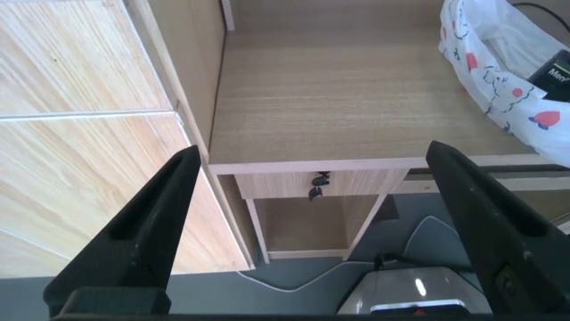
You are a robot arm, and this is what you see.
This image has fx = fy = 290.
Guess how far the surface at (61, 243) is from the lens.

About 0.676 m.

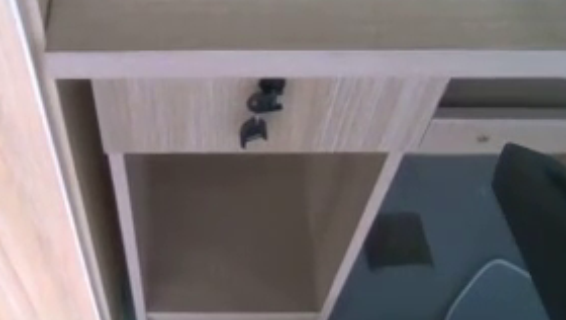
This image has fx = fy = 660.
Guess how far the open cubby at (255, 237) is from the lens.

About 1.068 m.

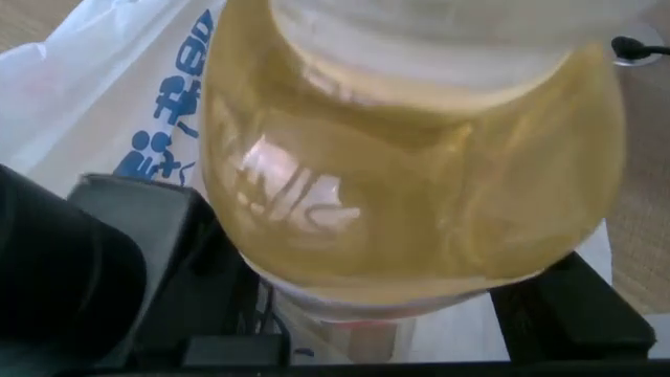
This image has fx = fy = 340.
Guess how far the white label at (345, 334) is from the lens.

About 0.153 m.

